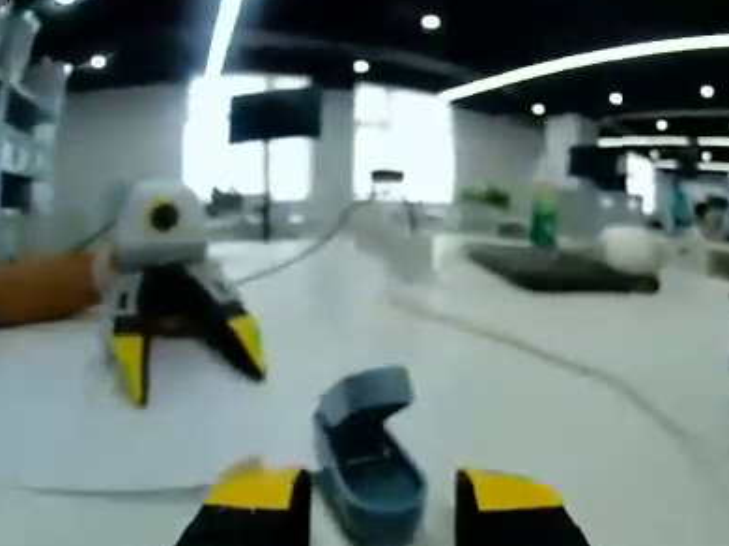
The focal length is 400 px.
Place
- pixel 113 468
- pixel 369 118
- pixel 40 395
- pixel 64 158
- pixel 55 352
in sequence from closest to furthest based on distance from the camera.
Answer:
pixel 113 468 → pixel 40 395 → pixel 55 352 → pixel 64 158 → pixel 369 118

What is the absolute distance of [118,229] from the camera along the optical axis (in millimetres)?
256

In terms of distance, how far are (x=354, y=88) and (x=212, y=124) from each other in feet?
5.916

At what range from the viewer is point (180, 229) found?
27.5 cm

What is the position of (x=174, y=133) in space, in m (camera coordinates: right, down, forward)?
(-2.100, -1.563, 3.867)

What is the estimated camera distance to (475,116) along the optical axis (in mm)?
5171

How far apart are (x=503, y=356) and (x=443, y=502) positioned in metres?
0.164

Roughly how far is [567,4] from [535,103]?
8.952ft

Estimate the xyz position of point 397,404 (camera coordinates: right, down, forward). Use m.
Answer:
(0.009, 0.038, 0.110)

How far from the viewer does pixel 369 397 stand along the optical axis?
0.367 feet

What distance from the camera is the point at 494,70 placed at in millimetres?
4220

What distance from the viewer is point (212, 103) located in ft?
13.078

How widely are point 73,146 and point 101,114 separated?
0.471 metres

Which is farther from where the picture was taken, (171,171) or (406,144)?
(406,144)

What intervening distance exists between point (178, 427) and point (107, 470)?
0.158ft

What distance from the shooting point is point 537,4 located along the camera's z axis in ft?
8.953

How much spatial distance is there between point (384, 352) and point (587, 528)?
19.6 cm

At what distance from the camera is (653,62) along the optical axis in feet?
10.564

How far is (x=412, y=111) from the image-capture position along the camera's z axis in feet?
16.305

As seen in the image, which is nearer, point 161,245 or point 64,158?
point 161,245

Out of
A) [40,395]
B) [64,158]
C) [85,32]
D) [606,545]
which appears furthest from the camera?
[64,158]

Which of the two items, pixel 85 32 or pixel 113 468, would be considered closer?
pixel 113 468

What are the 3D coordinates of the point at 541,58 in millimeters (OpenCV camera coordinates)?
(1961, -2445, 3700)
